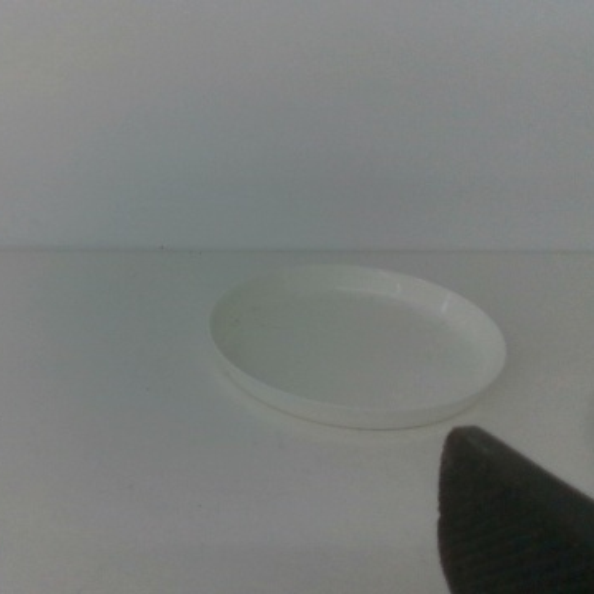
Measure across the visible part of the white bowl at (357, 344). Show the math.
Actual size ≈ 17.9 cm
Opposite edges: (208, 325), (502, 370)
Apparent size = √((502 - 208)² + (370 - 325)²) = 297 px
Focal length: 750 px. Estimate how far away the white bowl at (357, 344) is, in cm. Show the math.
Depth = focal length × actual size / apparent size = 750 × 17.9 / 297 = 45.2 cm
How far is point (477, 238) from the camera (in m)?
0.638
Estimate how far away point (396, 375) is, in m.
0.455
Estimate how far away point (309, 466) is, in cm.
38.4
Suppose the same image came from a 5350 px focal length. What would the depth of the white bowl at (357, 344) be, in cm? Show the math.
Depth = focal length × actual size / apparent size = 5350 × 17.9 / 297 = 322.4 cm
